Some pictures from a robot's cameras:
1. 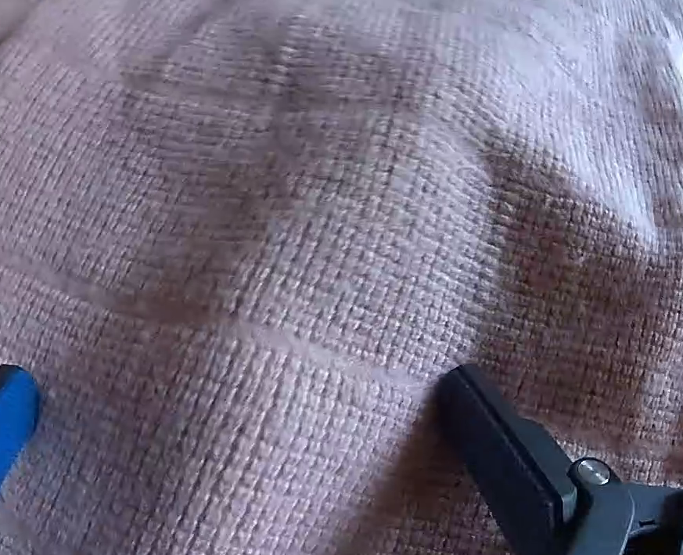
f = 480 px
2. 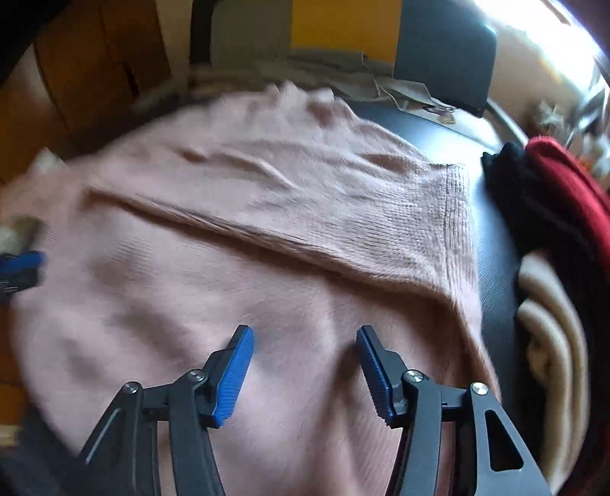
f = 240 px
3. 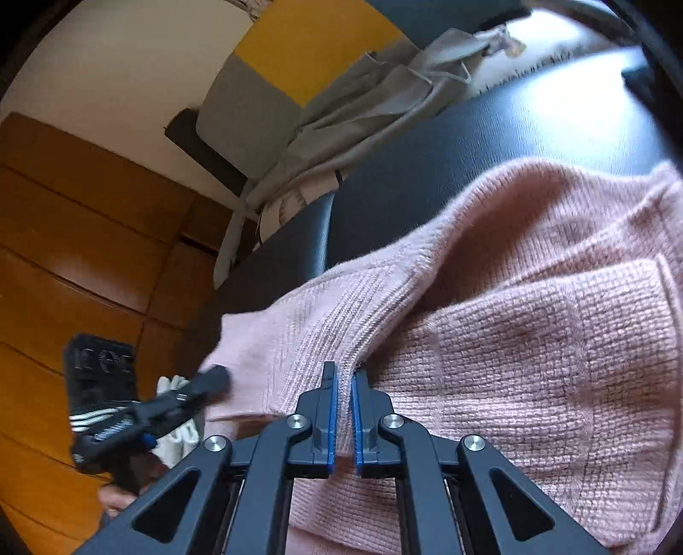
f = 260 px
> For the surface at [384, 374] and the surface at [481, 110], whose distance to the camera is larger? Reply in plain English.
Of the pair the surface at [384, 374] and the surface at [481, 110], the one farther out is the surface at [481, 110].
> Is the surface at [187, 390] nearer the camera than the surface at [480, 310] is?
no
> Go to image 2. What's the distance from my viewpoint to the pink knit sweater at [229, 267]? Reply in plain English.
The distance between the lens and the pink knit sweater at [229, 267] is 13.6 centimetres.
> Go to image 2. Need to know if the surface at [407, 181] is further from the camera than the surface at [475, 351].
yes
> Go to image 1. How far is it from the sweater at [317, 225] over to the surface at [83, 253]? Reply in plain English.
The distance from the sweater at [317, 225] to the surface at [83, 253] is 6.0 centimetres.
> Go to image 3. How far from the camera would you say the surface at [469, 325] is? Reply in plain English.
Relative to the camera, the surface at [469, 325] sits at a depth of 10.5 centimetres.
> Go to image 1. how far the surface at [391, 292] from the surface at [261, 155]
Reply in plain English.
The actual distance between the surface at [391, 292] and the surface at [261, 155] is close to 4.7 centimetres.
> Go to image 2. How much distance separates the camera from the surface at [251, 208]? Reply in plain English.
The surface at [251, 208] lies at roughly 15.4 centimetres from the camera.
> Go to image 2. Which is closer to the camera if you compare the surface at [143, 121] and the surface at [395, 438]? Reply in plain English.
The surface at [143, 121] and the surface at [395, 438] differ in depth, and the closer of them is the surface at [395, 438].
